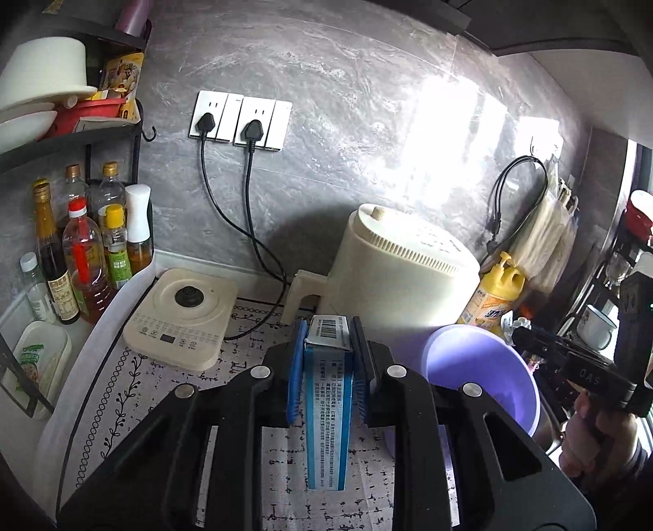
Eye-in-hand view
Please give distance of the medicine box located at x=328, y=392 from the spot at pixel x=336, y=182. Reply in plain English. Straight line: 0.401 metres.
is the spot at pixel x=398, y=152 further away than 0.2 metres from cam yep
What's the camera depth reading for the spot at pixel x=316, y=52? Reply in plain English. Its depth is about 0.321 metres.
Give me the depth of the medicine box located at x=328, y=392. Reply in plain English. Maybe 0.099 metres.
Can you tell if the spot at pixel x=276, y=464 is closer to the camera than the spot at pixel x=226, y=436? nope
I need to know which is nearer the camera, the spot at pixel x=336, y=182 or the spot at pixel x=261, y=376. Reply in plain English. That's the spot at pixel x=261, y=376.
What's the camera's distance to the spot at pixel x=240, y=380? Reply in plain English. Somewhere near 0.068 metres.
